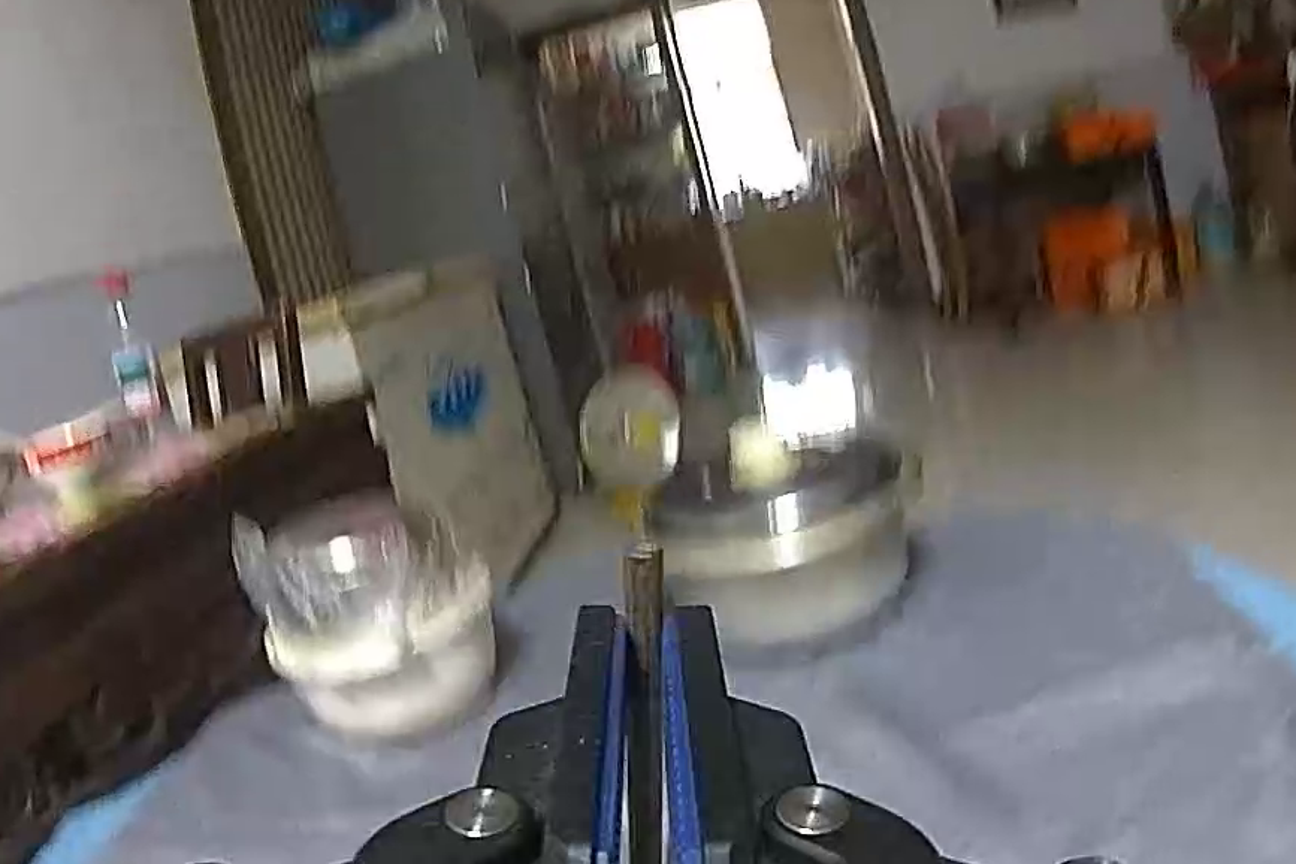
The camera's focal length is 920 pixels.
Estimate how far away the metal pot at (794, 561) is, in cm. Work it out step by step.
Real size ≈ 11.6 cm
Edge pixels: (776, 480), (803, 645)
Size in pixels = sqrt((803 - 776)^2 + (645 - 480)^2) = 167 px
Depth = focal length * real size / size in pixels = 920 * 11.6 / 167 = 63.9 cm
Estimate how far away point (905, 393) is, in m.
3.467
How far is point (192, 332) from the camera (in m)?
2.301
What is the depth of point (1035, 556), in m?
0.645
